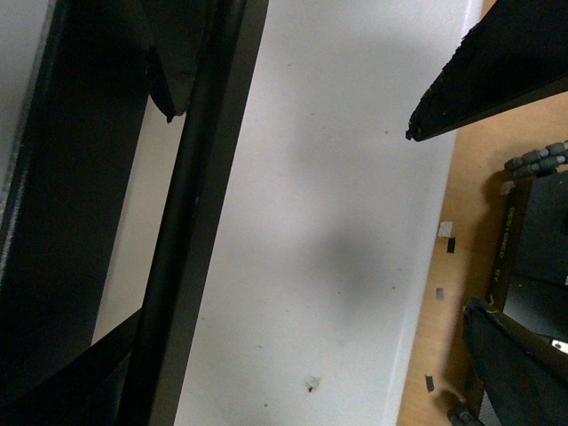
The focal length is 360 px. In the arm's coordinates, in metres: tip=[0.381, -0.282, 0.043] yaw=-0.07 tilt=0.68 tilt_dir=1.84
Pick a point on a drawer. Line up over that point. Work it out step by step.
Drawer: at (337, 266)
Going straight down, the gripper lands at: (345, 274)
Offset right in the picture ≈ -0.005 m
Offset up in the picture ≈ 0.006 m
Picture right, in the arm's axes = (cos(yaw), sin(yaw)) = (cos(-0.07), sin(-0.07)) = (0.998, -0.070)
Picture up, in the arm's axes = (-sin(yaw), cos(yaw)) = (0.070, 0.998)
Move = offset right · picture right + offset up · picture up = -0.005 · (0.998, -0.070) + 0.006 · (0.070, 0.998) = (-0.005, 0.006) m
Goal = tip + move = (0.381, -0.282) + (-0.005, 0.006) = (0.376, -0.276) m
Distance to move = √((-0.005)² + 0.006²) = 0.008 m
Lined up to begin with (within 0.02 m)? 0.008 < 0.02, so yes
